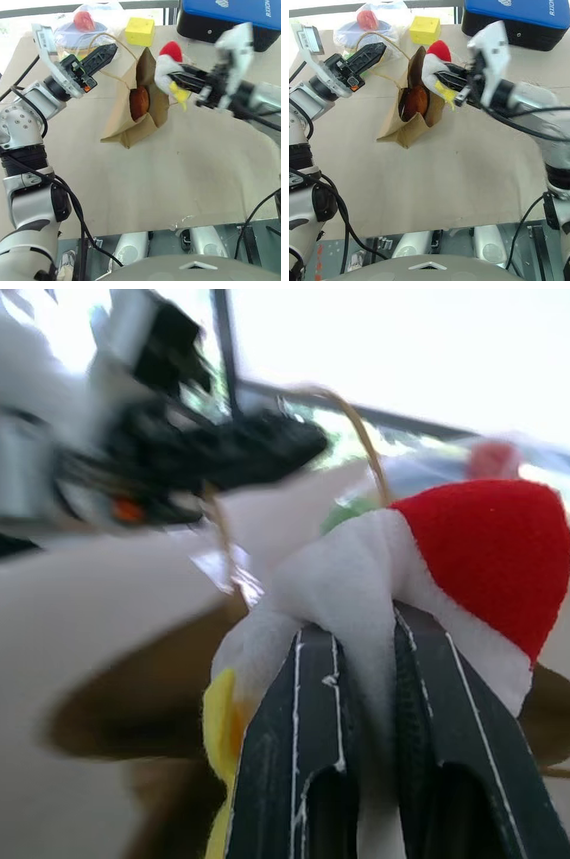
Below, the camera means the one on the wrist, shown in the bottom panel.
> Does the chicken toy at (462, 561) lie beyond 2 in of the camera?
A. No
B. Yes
B. Yes
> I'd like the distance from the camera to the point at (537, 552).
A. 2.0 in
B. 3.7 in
B. 3.7 in
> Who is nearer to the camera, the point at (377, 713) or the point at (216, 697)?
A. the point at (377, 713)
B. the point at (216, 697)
A. the point at (377, 713)
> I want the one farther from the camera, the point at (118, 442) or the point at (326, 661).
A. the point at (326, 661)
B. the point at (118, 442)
B. the point at (118, 442)
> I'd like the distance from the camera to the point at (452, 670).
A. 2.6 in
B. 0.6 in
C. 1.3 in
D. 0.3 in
A. 2.6 in
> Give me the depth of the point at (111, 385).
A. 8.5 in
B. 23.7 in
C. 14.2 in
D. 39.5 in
A. 8.5 in
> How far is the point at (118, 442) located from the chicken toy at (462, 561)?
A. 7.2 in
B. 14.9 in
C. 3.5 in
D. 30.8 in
A. 7.2 in
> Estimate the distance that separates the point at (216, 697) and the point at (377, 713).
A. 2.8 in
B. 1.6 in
B. 1.6 in
